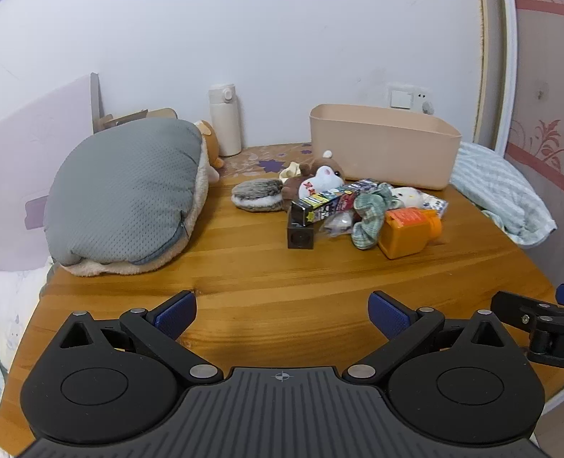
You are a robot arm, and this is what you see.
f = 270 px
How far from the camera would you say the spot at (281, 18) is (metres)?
The spot at (281, 18) sits about 0.497 metres away.
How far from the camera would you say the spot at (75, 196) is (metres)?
The spot at (75, 196) sits about 0.280 metres away.
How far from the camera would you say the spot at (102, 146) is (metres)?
The spot at (102, 146) sits about 0.330 metres away.
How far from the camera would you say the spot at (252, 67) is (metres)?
The spot at (252, 67) sits about 0.565 metres away.
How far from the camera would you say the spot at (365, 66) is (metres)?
The spot at (365, 66) sits about 0.591 metres away.
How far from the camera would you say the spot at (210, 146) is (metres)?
The spot at (210, 146) sits about 0.501 metres away.
